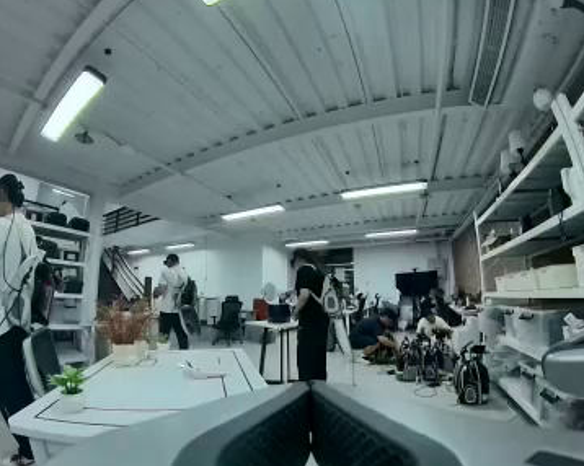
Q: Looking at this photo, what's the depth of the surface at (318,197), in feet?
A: It's 15.0 feet away.
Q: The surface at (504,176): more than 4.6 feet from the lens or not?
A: yes
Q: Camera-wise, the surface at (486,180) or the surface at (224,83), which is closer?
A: It looks like the surface at (224,83) is nearer.
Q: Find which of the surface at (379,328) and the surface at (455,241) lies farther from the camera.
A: The surface at (455,241) is the farther one.
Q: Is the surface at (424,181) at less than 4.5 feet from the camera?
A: no
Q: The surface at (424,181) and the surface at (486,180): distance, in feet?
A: I get 4.9 feet.
